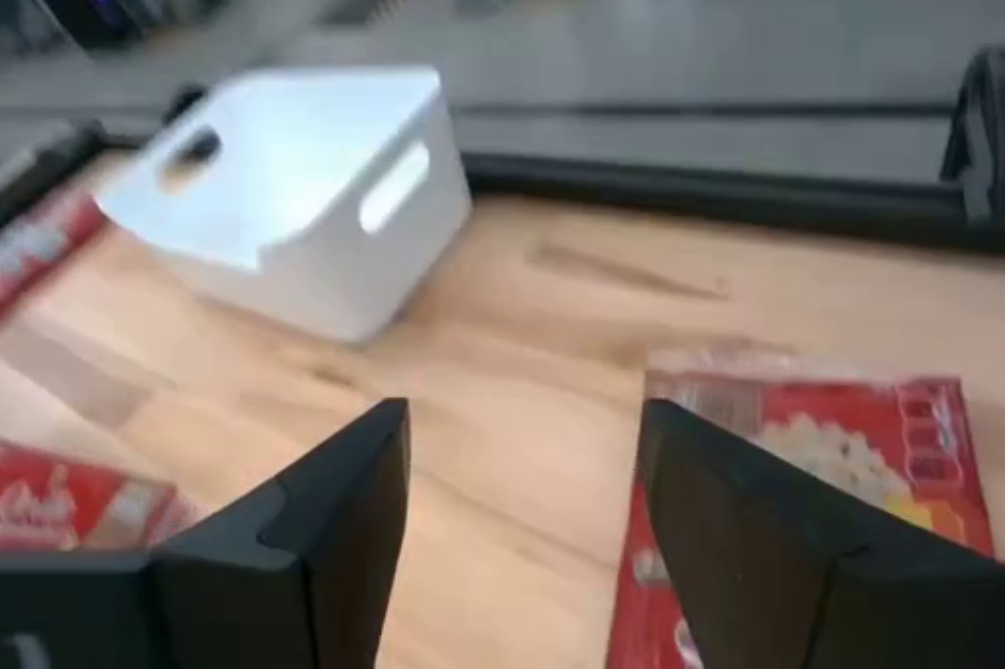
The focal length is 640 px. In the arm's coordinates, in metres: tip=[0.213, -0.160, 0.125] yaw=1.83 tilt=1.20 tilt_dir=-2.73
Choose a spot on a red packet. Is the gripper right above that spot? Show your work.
Red packet: pixel (34, 500)
Where the gripper would land: (649, 651)
Offset right in the picture ~ -0.286 m
Offset up in the picture ~ 0.099 m
Picture right, in the arm's axes = (cos(yaw), sin(yaw)) = (cos(1.83), sin(1.83)) = (-0.256, 0.967)
Picture up, in the arm's axes = (-sin(yaw), cos(yaw)) = (-0.967, -0.256)
Move = offset right * picture right + offset up * picture up = -0.286 * (-0.256, 0.967) + 0.099 * (-0.967, -0.256) = (-0.023, -0.302) m
Goal = tip + move = (0.213, -0.160) + (-0.023, -0.302) = (0.190, -0.462) m
Distance to move = sqrt((-0.023)**2 + (-0.302)**2) = 0.303 m
Lined up (within 0.02 m)? 0.303 >= 0.02, so no
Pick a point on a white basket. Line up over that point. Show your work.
White basket: pixel (313, 219)
Where the gripper would land: (649, 651)
Offset right in the picture ~ -0.102 m
Offset up in the picture ~ 0.166 m
Picture right, in the arm's axes = (cos(yaw), sin(yaw)) = (cos(1.83), sin(1.83)) = (-0.256, 0.967)
Picture up, in the arm's axes = (-sin(yaw), cos(yaw)) = (-0.967, -0.256)
Move = offset right * picture right + offset up * picture up = -0.102 * (-0.256, 0.967) + 0.166 * (-0.967, -0.256) = (-0.134, -0.141) m
Goal = tip + move = (0.213, -0.160) + (-0.134, -0.141) = (0.079, -0.301) m
Distance to move = sqrt((-0.134)**2 + (-0.141)**2) = 0.195 m
Lined up before moving (within 0.02 m)? 0.195 >= 0.02, so no
